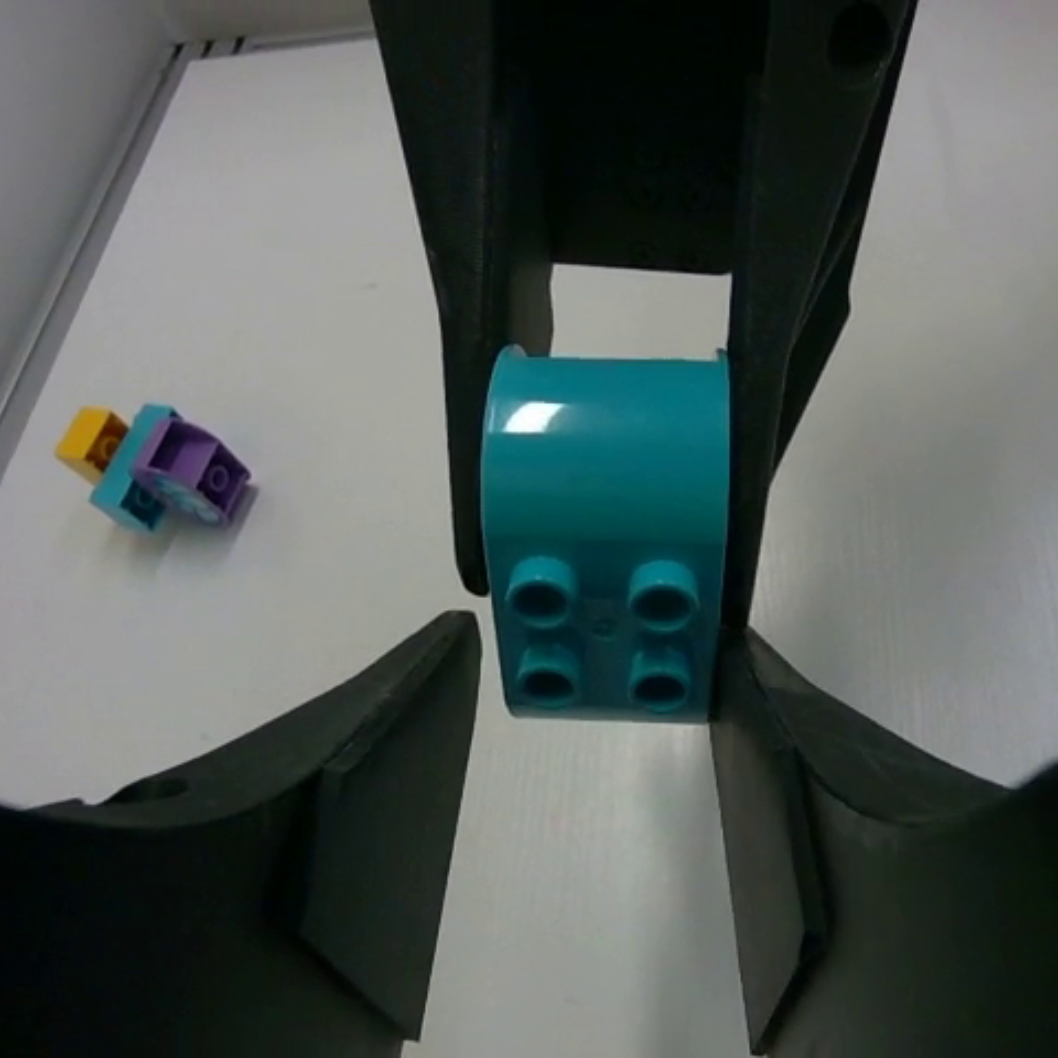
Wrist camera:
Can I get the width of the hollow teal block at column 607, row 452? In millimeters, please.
32 mm
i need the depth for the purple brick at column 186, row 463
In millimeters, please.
445 mm
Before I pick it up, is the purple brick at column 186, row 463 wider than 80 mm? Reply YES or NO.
NO
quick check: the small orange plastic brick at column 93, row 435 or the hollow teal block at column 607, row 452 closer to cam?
The hollow teal block
